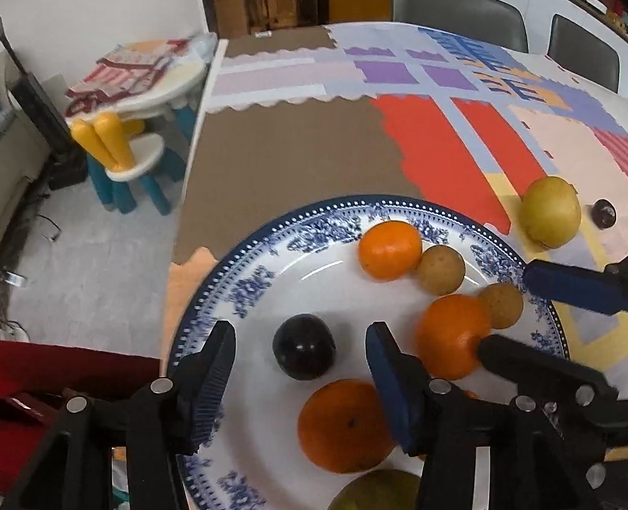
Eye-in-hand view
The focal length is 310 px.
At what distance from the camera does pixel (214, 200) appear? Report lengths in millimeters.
199 millimeters
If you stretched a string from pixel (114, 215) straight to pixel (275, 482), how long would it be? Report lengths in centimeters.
136.0 centimeters
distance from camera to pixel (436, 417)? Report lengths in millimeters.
68 millimeters
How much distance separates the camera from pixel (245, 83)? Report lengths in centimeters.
29.3 centimeters
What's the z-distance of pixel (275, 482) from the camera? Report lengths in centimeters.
10.7 centimeters
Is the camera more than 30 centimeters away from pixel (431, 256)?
Nope
